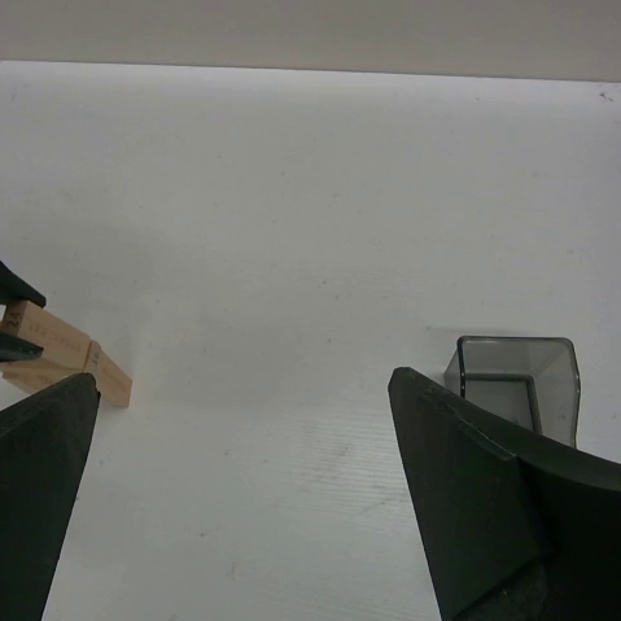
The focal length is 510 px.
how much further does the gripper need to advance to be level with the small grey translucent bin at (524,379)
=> ~14.3 cm.
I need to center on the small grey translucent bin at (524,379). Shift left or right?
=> Right.
